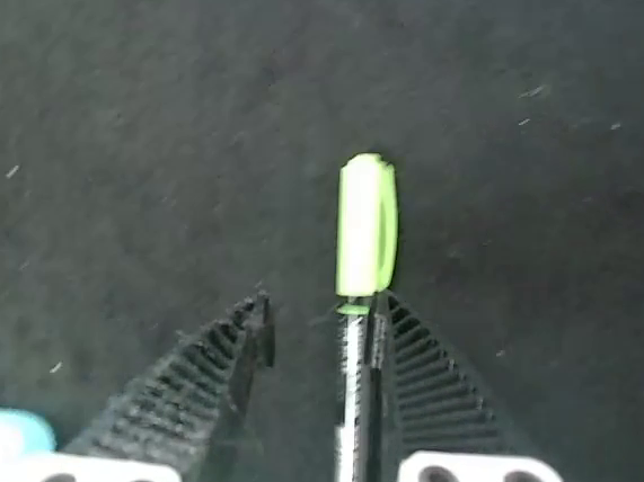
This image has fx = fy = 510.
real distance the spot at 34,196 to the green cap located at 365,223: 11.0 centimetres.
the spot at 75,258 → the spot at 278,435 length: 8.7 centimetres.
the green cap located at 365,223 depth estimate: 14.9 centimetres.
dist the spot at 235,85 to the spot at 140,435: 11.2 centimetres.
